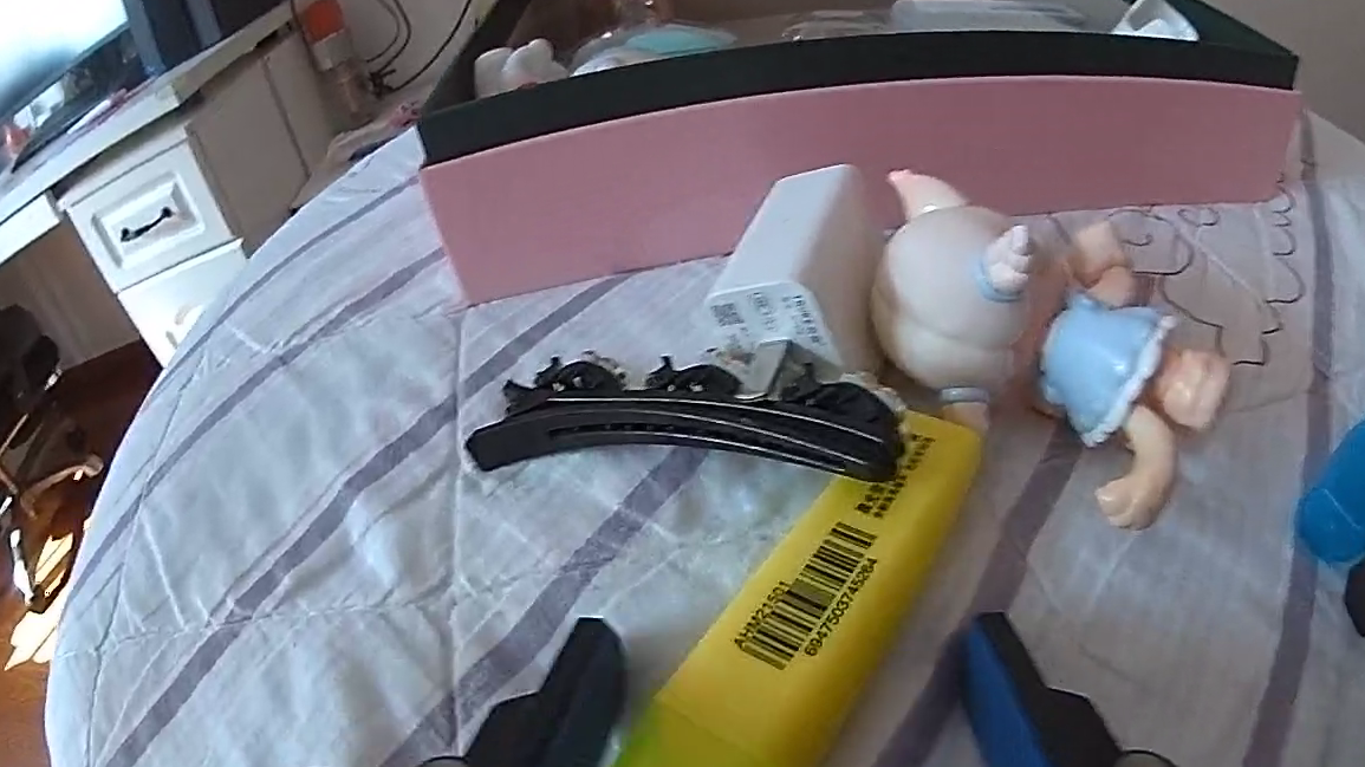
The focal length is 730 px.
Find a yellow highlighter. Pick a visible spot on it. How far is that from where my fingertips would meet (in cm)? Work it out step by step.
Where the fingertips would meet: pixel (782, 635), depth ≈ 13.1 cm
Yellow highlighter: pixel (732, 738), depth ≈ 9.6 cm
Ahead = object depth - fingertip depth = 9.6 - 13.1 = -3.5 cm
Right of the fingertips ≈ -0.7 cm
Down from the fingertips ≈ 0.6 cm
Distance = √(ahead² + right² + down²) = √((-3.5)² + (-0.7)² + 0.6²) = 3.6 cm
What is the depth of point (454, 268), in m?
0.190
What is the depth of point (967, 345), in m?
0.136
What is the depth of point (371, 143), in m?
0.980
